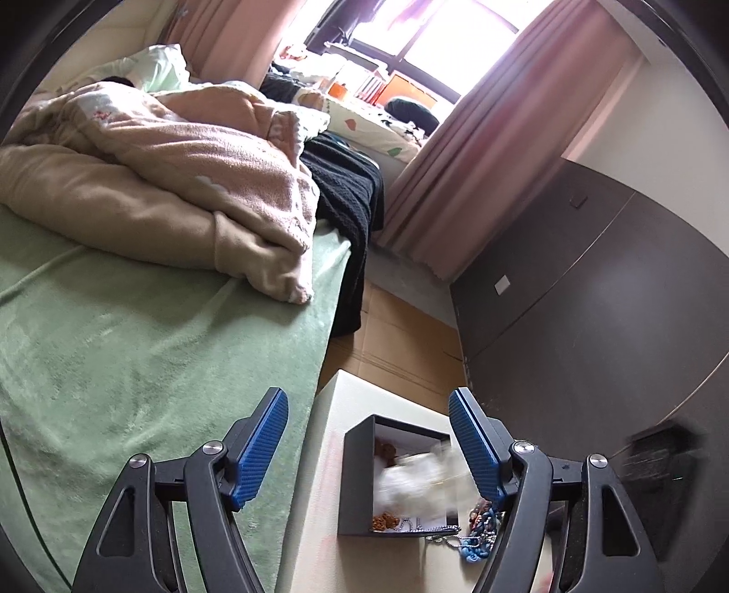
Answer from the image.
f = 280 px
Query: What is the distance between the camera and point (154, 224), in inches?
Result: 9.7 inches
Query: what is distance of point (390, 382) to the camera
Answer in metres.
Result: 0.997 metres
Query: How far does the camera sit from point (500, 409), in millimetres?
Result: 972 millimetres
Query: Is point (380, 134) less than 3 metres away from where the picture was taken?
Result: Yes
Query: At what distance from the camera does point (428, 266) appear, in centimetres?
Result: 168.8 centimetres
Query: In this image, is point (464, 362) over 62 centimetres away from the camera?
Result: Yes
